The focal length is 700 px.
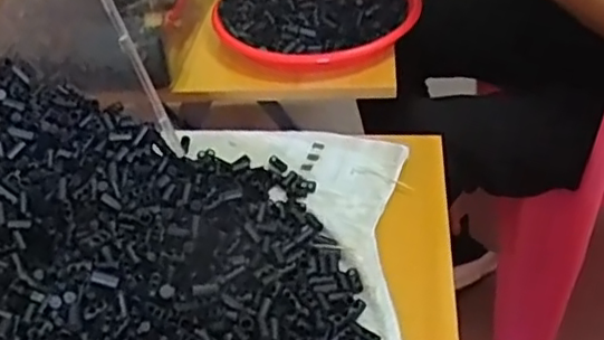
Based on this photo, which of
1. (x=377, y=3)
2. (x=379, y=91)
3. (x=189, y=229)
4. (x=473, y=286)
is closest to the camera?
(x=189, y=229)

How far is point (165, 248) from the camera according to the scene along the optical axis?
503 millimetres

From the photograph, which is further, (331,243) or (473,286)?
(473,286)

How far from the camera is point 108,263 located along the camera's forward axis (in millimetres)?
486

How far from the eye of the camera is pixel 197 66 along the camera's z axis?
781 mm

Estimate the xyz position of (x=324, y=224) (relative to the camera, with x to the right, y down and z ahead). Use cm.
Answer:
(1.8, 4.5, 58.1)

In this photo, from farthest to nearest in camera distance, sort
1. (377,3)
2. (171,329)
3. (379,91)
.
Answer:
(377,3) > (379,91) > (171,329)

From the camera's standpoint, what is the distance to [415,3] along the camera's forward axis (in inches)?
32.02

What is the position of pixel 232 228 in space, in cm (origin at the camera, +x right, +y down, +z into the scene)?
(-5.4, 4.6, 54.9)

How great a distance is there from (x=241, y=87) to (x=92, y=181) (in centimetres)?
24.1

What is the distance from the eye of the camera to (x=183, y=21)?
0.874 m

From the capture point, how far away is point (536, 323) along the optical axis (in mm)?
984

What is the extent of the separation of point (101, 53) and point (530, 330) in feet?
2.254

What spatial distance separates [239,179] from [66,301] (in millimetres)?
199

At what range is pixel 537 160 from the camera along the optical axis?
81.5 centimetres

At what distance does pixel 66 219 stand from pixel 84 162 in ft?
0.155

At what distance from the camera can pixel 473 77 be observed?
105.0 centimetres

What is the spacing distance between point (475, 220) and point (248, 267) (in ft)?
2.168

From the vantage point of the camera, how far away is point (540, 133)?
0.819 metres

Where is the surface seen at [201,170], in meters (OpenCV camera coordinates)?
(-0.084, 0.000, 0.585)

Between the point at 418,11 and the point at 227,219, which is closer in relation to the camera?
the point at 227,219

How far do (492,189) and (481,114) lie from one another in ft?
0.304

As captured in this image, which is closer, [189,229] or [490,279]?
[189,229]
